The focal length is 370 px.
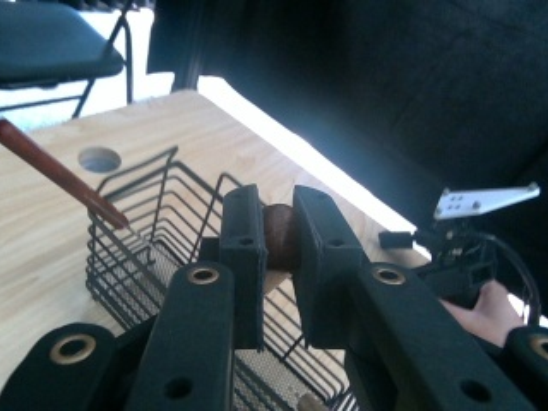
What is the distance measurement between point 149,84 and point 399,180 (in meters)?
1.12

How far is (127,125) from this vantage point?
495 mm

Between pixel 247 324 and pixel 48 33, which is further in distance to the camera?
pixel 48 33

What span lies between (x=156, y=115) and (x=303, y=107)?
993mm

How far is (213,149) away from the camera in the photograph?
1.719ft

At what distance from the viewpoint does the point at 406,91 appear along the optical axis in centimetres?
121.8

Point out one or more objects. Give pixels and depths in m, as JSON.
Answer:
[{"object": "basket", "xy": [151, 232], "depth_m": 0.346}, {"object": "leaning utensil", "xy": [48, 168], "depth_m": 0.188}]

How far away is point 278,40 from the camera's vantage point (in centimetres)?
141.7

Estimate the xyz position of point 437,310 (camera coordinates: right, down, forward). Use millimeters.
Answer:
(27, 17, 64)

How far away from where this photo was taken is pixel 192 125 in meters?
0.55

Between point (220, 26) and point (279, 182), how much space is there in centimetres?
115.2

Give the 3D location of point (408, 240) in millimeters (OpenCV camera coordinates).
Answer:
(168, 44, 485)

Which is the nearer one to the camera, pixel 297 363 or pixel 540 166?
pixel 297 363

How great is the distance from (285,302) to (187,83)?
133.2 cm

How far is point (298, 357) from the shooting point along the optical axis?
13.43 inches

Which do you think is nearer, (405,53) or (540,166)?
(540,166)

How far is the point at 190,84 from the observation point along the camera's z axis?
59.80 inches

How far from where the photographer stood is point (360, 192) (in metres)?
1.42
